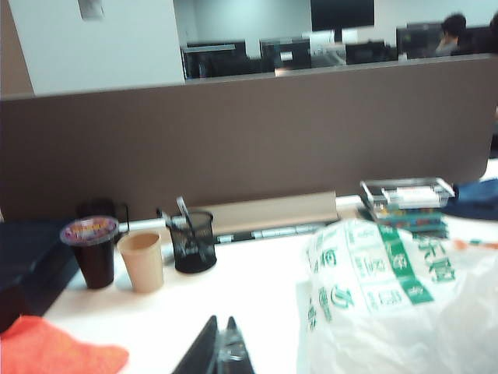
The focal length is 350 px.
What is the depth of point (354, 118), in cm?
83.3
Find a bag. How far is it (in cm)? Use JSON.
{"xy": [401, 303], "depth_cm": 36.7}
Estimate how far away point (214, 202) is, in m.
0.87
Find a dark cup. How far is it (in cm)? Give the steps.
Location: (192, 245)
Edge pixels: (190, 212), (195, 272)
Span in pixels = √((195 − 190)² + (272 − 212)²) = 60 px
Actual span ≈ 12.1 cm
Distance from the camera = focal length × actual span / span in pixels = 350 × 12.1 / 60 = 70.6 cm
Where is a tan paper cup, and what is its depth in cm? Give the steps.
Location: (138, 248)
Edge pixels: (138, 232), (142, 292)
Span in pixels = √((142 − 138)² + (292 − 232)²) = 60 px
Actual span ≈ 10.6 cm
Distance from the camera = focal length × actual span / span in pixels = 350 × 10.6 / 60 = 61.8 cm
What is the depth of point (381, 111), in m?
0.83
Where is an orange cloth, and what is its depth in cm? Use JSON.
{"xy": [33, 346], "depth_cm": 50.6}
